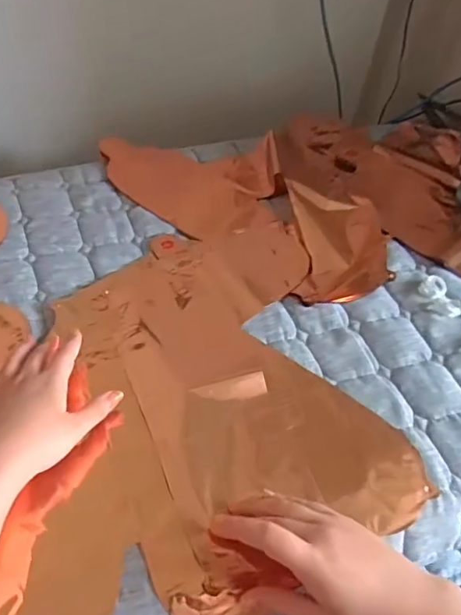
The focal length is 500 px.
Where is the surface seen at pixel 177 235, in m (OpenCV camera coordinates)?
(-0.068, -0.090, 0.637)

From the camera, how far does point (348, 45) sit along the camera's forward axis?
1.011 metres

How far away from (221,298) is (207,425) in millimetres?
159

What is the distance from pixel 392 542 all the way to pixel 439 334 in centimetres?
23.5

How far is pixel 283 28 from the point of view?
0.842 m

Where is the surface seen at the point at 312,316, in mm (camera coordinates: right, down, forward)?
(90, 11, 567)

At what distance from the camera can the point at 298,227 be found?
644 millimetres

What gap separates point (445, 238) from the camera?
2.341 ft

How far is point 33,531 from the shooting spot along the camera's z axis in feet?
1.265

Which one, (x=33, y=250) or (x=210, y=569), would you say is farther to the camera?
(x=33, y=250)

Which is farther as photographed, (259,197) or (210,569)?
(259,197)

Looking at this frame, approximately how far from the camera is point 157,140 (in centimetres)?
96.9

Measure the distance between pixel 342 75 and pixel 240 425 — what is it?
820 millimetres

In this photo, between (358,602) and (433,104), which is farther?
(433,104)

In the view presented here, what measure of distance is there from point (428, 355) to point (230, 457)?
249 millimetres

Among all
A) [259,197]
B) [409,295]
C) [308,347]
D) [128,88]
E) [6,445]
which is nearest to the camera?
[6,445]

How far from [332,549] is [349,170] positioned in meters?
0.558

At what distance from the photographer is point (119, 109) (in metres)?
0.938

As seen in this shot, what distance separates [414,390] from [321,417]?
10.5cm

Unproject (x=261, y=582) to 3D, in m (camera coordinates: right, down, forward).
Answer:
(0.025, 0.220, 0.380)

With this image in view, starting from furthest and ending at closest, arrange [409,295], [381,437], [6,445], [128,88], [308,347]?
[128,88] → [409,295] → [308,347] → [381,437] → [6,445]

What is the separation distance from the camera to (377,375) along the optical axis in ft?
1.731

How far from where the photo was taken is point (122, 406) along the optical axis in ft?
1.558
